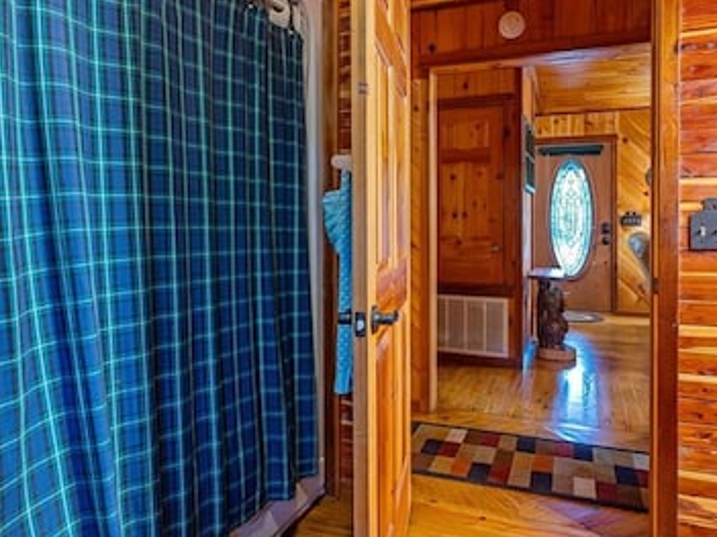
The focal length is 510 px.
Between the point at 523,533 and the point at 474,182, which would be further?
the point at 474,182

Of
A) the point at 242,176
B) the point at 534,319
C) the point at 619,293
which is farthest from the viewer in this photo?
the point at 619,293

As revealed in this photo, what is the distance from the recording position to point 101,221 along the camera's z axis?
4.03 feet

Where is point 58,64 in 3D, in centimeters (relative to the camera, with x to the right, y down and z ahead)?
(-64, -44, 109)

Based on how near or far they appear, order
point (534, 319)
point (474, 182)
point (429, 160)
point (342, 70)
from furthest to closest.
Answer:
point (534, 319), point (474, 182), point (429, 160), point (342, 70)

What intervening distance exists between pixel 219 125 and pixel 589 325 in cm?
522

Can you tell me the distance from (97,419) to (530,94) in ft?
14.1

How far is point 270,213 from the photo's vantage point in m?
1.83

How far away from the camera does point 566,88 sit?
539 cm

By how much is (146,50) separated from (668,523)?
7.31 ft

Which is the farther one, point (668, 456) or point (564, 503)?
point (564, 503)

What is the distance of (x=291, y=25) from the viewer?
1949 millimetres

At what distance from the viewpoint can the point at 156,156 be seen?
1.38 metres

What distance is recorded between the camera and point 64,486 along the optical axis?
3.87 ft

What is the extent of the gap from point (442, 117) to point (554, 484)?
2817 mm

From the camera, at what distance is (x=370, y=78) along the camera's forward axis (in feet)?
3.70

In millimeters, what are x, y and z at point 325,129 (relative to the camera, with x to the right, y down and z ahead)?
(-135, -601, 2130)

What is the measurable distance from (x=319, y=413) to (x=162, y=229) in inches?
42.1

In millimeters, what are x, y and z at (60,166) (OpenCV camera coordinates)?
(-635, -225, 1110)

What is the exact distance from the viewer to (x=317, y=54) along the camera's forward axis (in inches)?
80.5

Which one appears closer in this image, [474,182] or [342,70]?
[342,70]

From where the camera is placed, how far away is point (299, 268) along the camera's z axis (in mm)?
1985

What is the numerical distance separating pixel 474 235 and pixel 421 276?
3.81 ft
